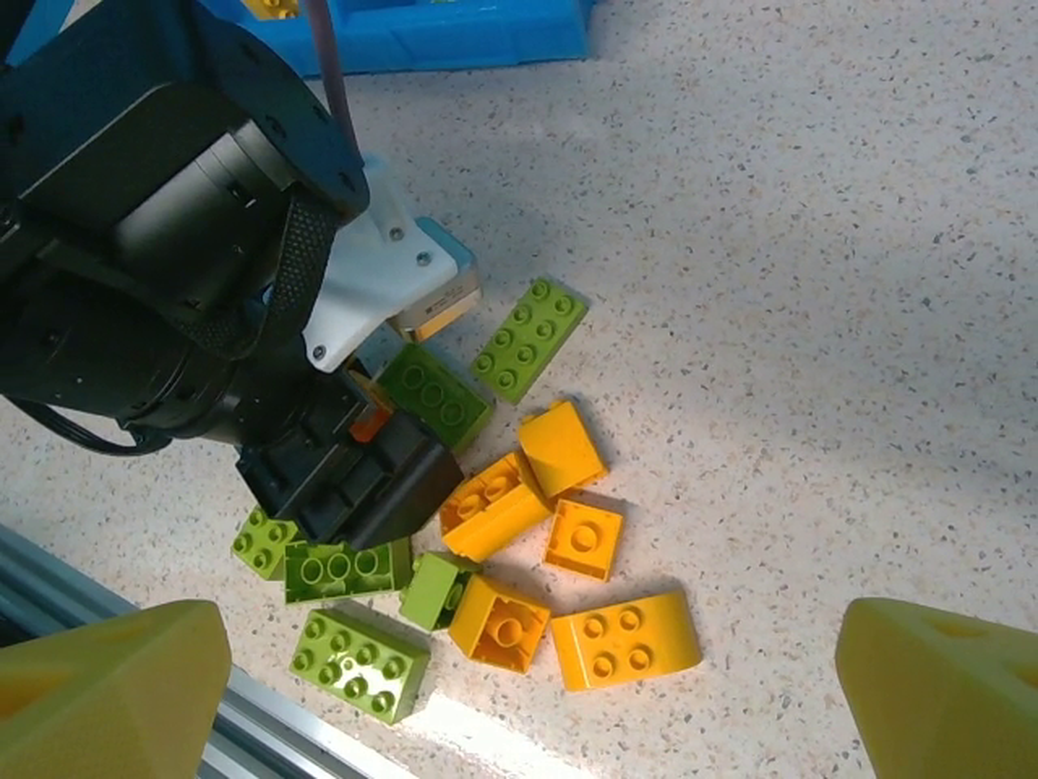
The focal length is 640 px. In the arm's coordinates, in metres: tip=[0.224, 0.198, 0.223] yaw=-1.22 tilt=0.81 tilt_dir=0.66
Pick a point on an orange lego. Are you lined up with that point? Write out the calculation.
Orange lego: pixel (639, 640)
Going straight down, the gripper lands at: (669, 603)
Gap right in the picture ≈ -0.013 m
Gap up in the picture ≈ -0.015 m
Picture right, in the arm's axes = (cos(yaw), sin(yaw)) = (cos(-1.22), sin(-1.22)) = (0.344, -0.939)
Picture up, in the arm's axes = (-sin(yaw), cos(yaw)) = (0.939, 0.344)
Move = gap right × picture right + gap up × picture up = -0.013 × (0.344, -0.939) + (-0.015) × (0.939, 0.344) = (-0.019, 0.007) m
New position = tip + move = (0.224, 0.198) + (-0.019, 0.007) = (0.205, 0.205) m
Length of the move = √((-0.019)² + 0.007²) = 0.02025 m
Lined up (within 0.02 m)? 0.02025 ≥ 0.02, so no
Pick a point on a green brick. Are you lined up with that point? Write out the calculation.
Green brick: pixel (373, 669)
Going straight down, the gripper lands at: (669, 603)
Gap right in the picture ≈ -0.141 m
Gap up in the picture ≈ -0.030 m
Picture right, in the arm's axes = (cos(yaw), sin(yaw)) = (cos(-1.22), sin(-1.22)) = (0.344, -0.939)
Picture up, in the arm's axes = (-sin(yaw), cos(yaw)) = (0.939, 0.344)
Move = gap right × picture right + gap up × picture up = -0.141 × (0.344, -0.939) + (-0.030) × (0.939, 0.344) = (-0.077, 0.122) m
New position = tip + move = (0.224, 0.198) + (-0.077, 0.122) = (0.147, 0.320) m
Length of the move = √((-0.077)² + 0.122²) = 0.144 m
Lined up (within 0.02 m)? 0.144 ≥ 0.02, so no
